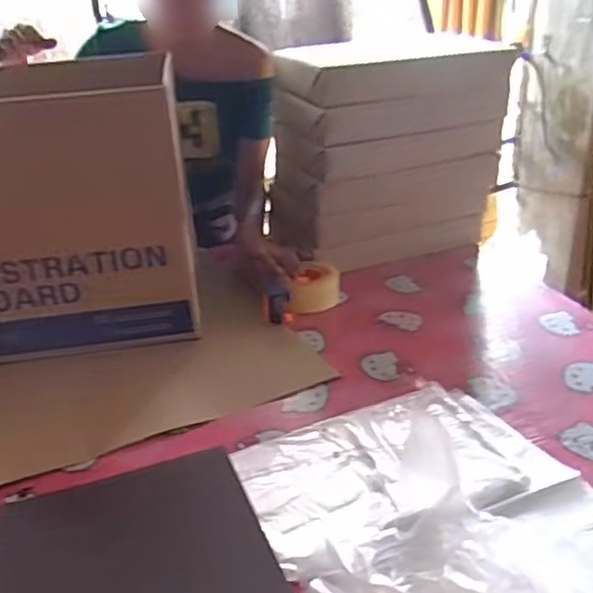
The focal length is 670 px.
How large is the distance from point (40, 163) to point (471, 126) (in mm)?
819

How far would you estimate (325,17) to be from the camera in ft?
7.225

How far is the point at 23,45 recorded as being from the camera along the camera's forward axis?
1270mm

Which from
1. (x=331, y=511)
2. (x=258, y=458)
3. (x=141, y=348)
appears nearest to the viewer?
(x=331, y=511)

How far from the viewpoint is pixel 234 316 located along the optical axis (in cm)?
118.8

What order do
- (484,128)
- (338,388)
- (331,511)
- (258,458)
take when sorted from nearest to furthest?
(331,511)
(258,458)
(338,388)
(484,128)

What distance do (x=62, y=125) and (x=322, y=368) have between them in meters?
0.525

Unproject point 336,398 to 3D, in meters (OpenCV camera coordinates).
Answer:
(0.056, 0.144, 0.944)

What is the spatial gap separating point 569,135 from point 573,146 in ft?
0.135

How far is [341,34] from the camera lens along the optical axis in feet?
7.301

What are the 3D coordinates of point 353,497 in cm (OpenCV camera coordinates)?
(6.5, 22.8, 75.0)

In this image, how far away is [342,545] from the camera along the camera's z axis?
2.118 feet

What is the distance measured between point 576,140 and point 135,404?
5.629 ft

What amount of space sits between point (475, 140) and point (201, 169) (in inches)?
22.41

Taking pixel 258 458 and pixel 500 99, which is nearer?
pixel 258 458

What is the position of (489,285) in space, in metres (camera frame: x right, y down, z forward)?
(0.753, -0.039, 2.645)

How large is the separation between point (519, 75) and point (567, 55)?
248 millimetres

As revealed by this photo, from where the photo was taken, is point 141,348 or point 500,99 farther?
point 500,99

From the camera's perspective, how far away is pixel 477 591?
0.599 metres

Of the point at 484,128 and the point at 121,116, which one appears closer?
the point at 121,116

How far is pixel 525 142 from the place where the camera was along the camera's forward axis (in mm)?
2387

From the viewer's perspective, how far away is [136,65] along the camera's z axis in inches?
50.59

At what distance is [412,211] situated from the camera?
1.373 m
